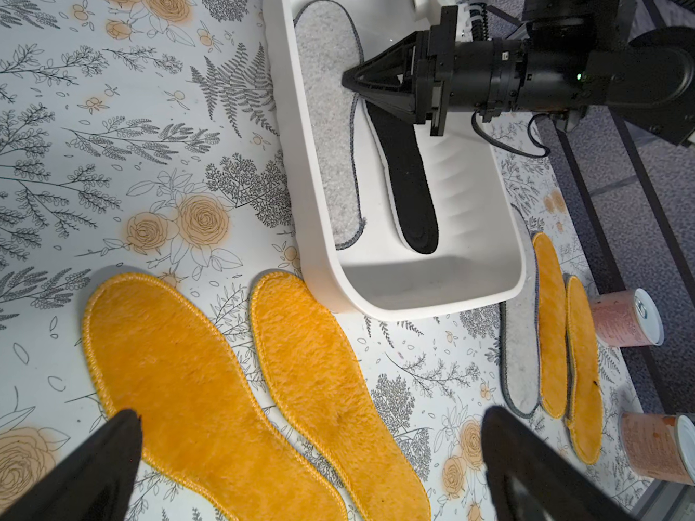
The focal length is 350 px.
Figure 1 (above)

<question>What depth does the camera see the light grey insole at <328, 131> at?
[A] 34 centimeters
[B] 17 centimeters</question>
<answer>[A] 34 centimeters</answer>
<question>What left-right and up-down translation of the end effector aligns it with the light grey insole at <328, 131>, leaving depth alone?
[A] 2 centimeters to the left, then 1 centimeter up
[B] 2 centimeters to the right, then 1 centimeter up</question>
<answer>[B] 2 centimeters to the right, then 1 centimeter up</answer>
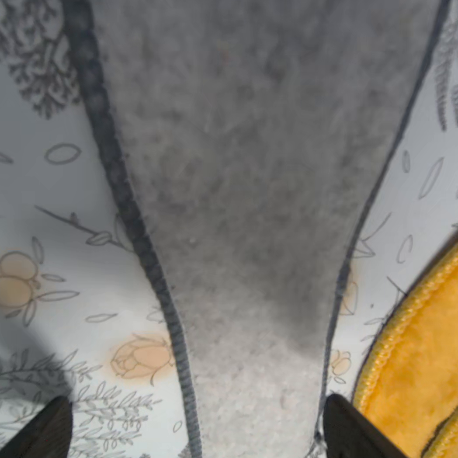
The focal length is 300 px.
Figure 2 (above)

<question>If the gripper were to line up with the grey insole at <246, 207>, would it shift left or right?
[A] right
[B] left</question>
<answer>[A] right</answer>
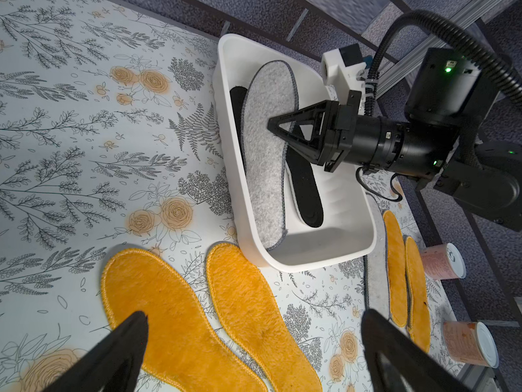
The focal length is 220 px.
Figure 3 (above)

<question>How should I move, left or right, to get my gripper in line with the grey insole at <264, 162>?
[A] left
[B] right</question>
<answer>[B] right</answer>
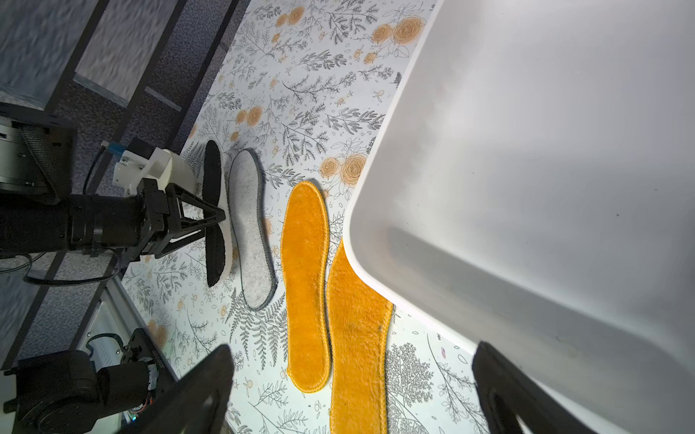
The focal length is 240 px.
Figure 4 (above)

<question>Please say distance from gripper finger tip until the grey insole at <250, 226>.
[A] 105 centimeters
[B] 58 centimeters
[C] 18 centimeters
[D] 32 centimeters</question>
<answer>[D] 32 centimeters</answer>
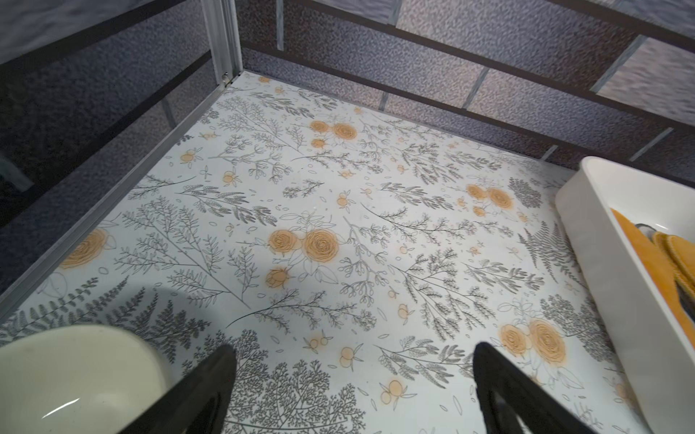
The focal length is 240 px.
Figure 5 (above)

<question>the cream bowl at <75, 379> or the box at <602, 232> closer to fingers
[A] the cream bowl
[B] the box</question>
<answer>[A] the cream bowl</answer>
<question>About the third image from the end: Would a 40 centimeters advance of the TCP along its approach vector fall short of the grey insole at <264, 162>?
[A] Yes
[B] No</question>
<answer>[B] No</answer>
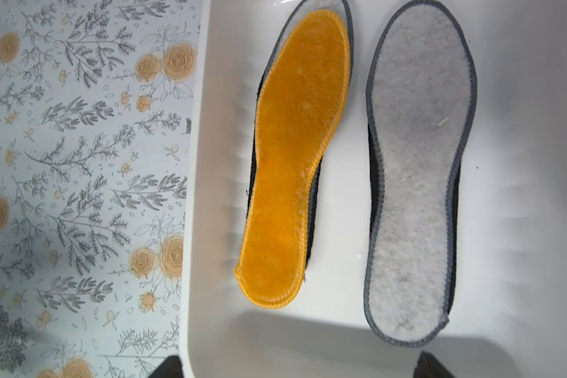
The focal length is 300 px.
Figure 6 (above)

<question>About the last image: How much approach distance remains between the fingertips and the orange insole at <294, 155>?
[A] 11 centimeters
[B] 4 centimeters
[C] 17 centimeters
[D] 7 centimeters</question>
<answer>[C] 17 centimeters</answer>
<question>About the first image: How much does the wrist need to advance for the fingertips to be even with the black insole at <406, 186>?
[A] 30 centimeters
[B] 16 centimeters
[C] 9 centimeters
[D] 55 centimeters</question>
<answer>[A] 30 centimeters</answer>
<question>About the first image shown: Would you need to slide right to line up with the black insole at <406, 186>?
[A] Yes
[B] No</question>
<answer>[A] Yes</answer>
